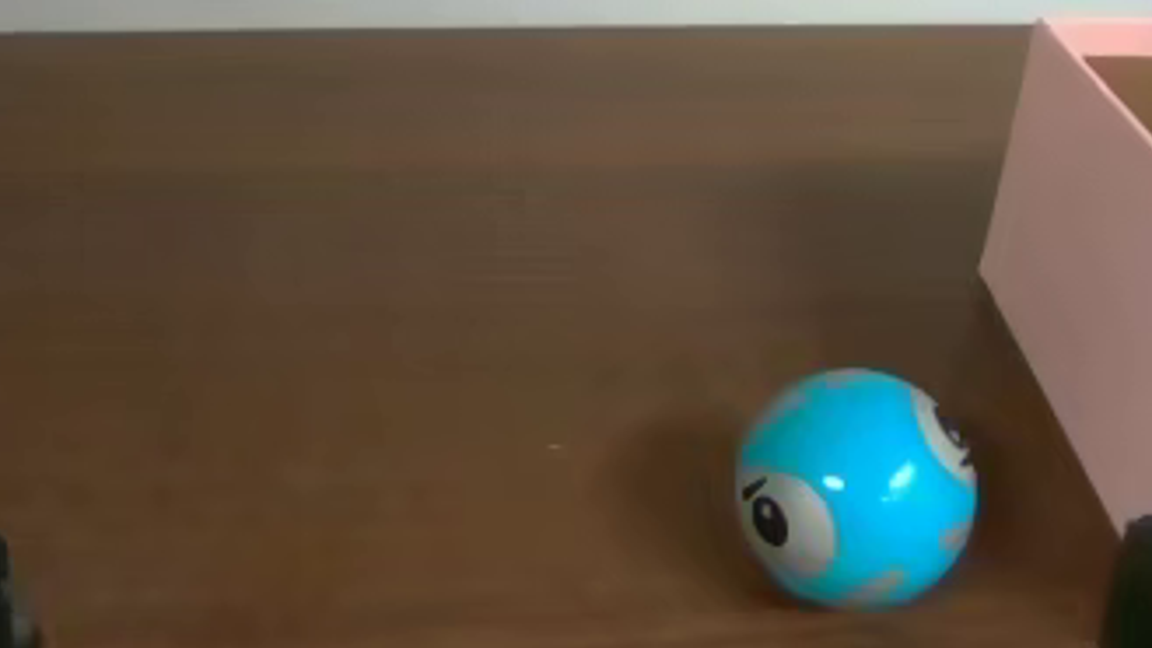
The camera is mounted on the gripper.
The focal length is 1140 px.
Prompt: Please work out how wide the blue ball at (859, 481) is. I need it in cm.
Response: Close to 5.6 centimetres.

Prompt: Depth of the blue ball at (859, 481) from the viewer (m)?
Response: The blue ball at (859, 481) sits about 0.264 metres away.

